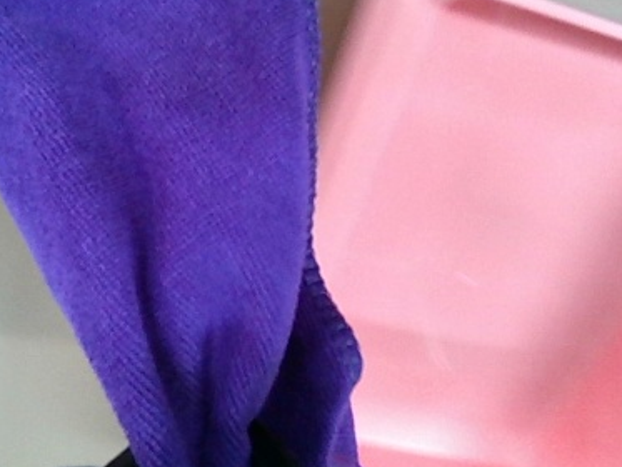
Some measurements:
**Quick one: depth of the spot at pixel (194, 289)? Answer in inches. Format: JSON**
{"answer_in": 5}

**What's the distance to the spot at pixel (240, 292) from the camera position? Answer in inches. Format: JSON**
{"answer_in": 5}

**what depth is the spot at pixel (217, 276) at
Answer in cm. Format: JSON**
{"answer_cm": 13}

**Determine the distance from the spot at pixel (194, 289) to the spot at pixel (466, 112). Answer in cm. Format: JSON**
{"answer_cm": 23}

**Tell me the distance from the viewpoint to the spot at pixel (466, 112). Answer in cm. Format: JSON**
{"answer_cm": 32}

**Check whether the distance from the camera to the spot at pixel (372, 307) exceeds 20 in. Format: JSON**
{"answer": false}

